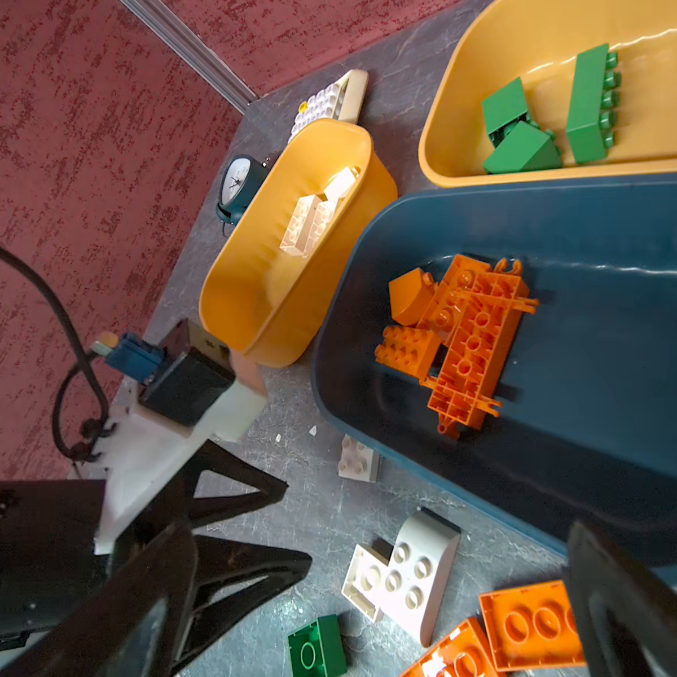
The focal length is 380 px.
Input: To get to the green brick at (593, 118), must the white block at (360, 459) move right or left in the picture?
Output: right
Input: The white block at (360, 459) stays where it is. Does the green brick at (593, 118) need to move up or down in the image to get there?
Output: down
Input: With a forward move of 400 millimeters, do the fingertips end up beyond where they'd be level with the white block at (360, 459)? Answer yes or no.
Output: yes
